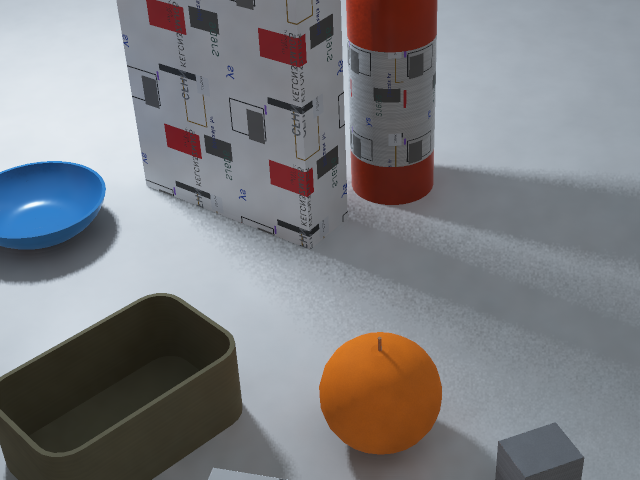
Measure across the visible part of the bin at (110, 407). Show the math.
Real size: about 17.1 cm
Edges: (7, 466), (233, 339)
Size in pixels = sqrt((233 - 7)^2 + (466 - 339)^2) = 259 px
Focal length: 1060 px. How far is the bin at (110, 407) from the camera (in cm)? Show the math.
Depth = focal length * real size / size in pixels = 1060 * 17.1 / 259 = 70.0 cm
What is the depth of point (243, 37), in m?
0.827
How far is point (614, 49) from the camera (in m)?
1.195
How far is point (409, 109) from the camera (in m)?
0.904
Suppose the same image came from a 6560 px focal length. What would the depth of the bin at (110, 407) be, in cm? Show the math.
Depth = focal length * real size / size in pixels = 6560 * 17.1 / 259 = 433.1 cm
